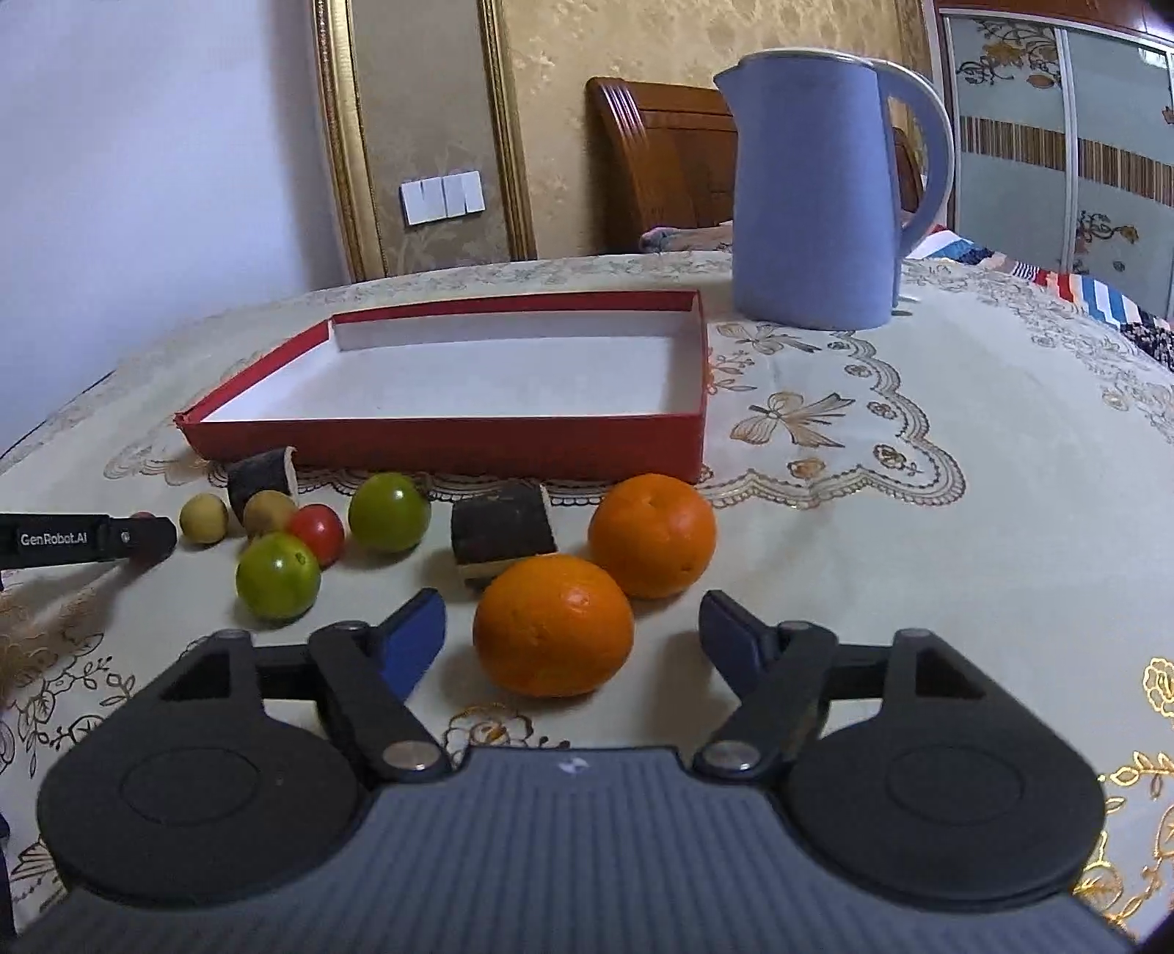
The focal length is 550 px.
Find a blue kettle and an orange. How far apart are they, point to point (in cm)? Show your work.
Blue kettle: pixel (821, 243), depth ≈ 36.7 cm
Orange: pixel (552, 624), depth ≈ 13.2 cm
Offset in the image plane ≈ 28.8 cm
Depth offset = 36.7 - 13.2 = 23.5 cm
Straight-line distance = sqrt(offset in the image plane^2 + depth offset^2) = sqrt(28.8^2 + 23.5^2) = 37.2 cm
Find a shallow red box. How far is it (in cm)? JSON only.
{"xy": [577, 385], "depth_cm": 33.0}
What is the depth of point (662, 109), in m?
1.167
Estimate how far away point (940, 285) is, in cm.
49.7
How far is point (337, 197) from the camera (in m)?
0.884
